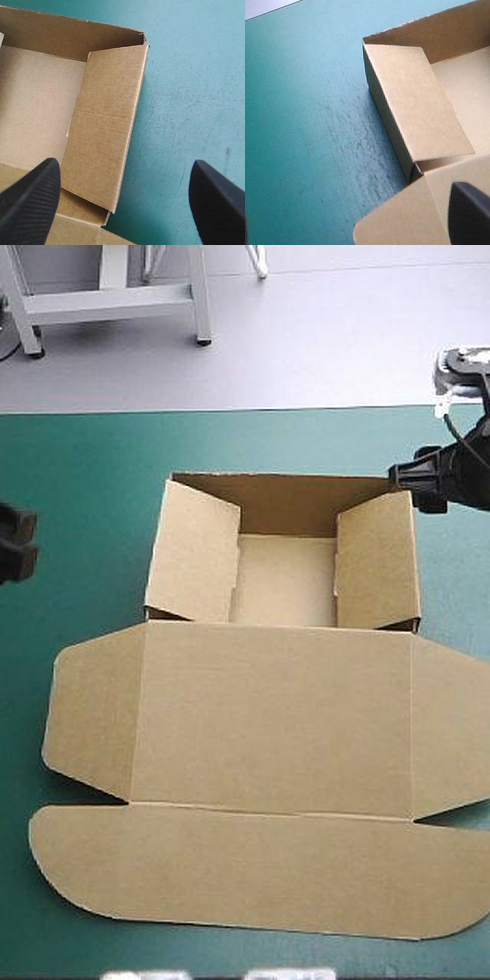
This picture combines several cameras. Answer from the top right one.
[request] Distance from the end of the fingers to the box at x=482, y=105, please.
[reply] 44.1 cm, roughly.
